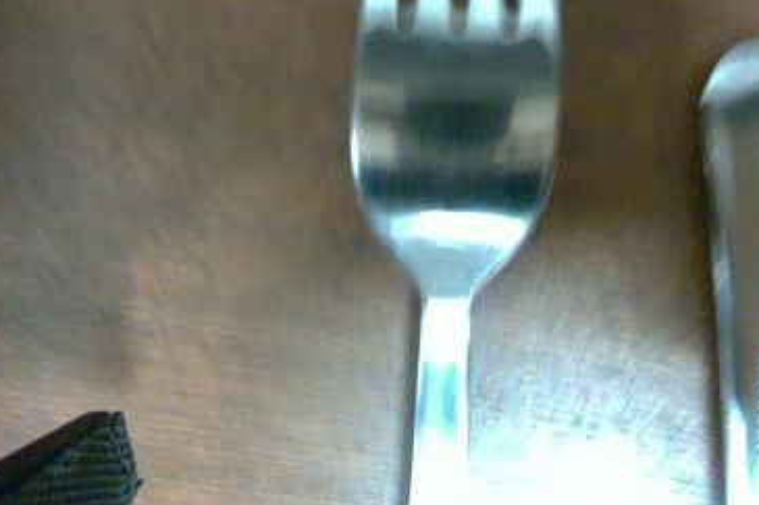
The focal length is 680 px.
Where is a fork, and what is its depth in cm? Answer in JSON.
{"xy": [456, 71], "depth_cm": 9.9}
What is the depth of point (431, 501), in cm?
11.5
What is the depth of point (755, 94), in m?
0.104
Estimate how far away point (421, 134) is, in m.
0.100
